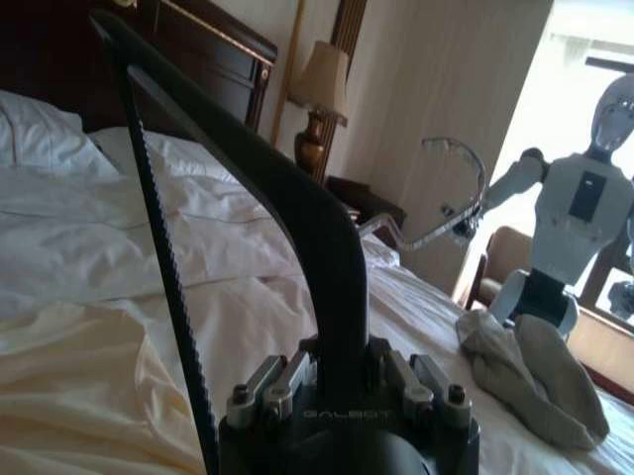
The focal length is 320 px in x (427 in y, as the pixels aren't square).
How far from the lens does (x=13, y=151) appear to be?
0.909 metres

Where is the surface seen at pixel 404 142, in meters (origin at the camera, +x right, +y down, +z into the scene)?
(0.872, -0.783, 3.326)

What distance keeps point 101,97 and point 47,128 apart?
41.7 centimetres

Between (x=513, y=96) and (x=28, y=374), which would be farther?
(x=513, y=96)

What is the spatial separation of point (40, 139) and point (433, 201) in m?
2.946

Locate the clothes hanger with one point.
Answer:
[266,178]

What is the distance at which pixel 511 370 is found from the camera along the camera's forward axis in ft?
2.621

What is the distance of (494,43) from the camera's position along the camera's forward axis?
2902 mm

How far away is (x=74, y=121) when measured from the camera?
4.028ft

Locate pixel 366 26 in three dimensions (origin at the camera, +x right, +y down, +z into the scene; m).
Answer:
(0.382, -1.367, 2.681)

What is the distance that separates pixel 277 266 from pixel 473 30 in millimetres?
3031

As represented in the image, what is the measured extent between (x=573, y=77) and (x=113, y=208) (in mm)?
4273

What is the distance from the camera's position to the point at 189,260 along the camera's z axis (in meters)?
0.702

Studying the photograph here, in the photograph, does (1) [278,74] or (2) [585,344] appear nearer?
(1) [278,74]

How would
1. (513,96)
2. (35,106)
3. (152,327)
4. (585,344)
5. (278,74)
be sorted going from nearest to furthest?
(152,327)
(35,106)
(278,74)
(513,96)
(585,344)

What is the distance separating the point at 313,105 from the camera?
211.0 cm

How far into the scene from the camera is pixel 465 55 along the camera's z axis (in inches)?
119.40

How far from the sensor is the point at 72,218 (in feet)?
2.132
